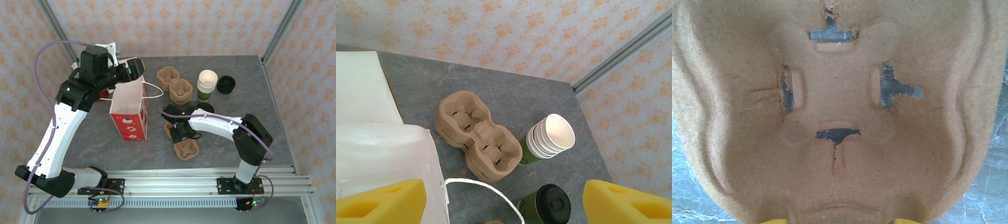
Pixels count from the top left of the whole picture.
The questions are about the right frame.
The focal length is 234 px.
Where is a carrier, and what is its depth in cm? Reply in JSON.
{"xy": [837, 119], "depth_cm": 11.6}
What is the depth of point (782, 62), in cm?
10.5
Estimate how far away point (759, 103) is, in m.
0.101
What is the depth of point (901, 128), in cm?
11.3
